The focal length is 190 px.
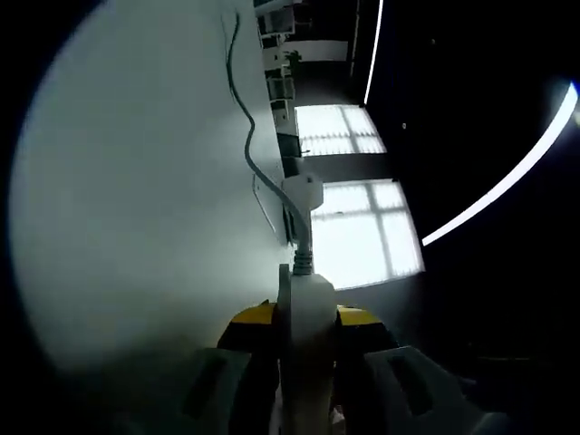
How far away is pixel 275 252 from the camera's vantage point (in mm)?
607

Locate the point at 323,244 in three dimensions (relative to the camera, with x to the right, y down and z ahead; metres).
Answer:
(0.293, 0.383, 2.650)

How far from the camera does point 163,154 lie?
9.7 cm

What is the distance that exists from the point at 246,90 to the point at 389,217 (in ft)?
9.538

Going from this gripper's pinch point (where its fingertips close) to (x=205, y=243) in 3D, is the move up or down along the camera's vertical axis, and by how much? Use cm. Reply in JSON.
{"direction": "up", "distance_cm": 2.7}

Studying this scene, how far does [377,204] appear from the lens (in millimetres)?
2916

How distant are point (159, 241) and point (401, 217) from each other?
3204 millimetres

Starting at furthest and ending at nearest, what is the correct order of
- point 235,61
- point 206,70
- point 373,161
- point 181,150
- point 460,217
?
point 373,161
point 460,217
point 235,61
point 206,70
point 181,150

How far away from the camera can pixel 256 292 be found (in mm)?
303

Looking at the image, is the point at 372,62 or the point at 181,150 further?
the point at 372,62

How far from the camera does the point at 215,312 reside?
0.479 ft

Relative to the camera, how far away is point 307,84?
4302mm

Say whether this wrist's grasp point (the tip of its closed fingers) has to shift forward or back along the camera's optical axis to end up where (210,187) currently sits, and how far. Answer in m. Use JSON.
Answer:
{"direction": "forward", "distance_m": 0.053}

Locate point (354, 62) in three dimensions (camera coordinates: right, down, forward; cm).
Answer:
(140.7, -419.9, 378.2)

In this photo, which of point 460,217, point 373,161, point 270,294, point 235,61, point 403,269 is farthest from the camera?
point 373,161

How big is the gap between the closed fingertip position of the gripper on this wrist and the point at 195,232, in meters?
0.096

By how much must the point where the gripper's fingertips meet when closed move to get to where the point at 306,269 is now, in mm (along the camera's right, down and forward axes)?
(5, -19, -15)

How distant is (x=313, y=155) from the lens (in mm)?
3302

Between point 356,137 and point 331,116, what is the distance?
85.2cm

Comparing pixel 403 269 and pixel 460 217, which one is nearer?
pixel 460 217

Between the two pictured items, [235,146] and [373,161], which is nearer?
[235,146]

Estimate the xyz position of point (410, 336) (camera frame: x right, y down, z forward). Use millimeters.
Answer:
(1590, 1765, 2059)

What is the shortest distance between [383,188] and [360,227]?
0.879 m

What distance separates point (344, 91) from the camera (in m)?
4.338

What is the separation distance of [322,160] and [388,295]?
245.5 centimetres

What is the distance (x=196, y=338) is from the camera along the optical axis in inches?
4.08

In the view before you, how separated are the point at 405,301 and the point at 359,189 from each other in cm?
191.7
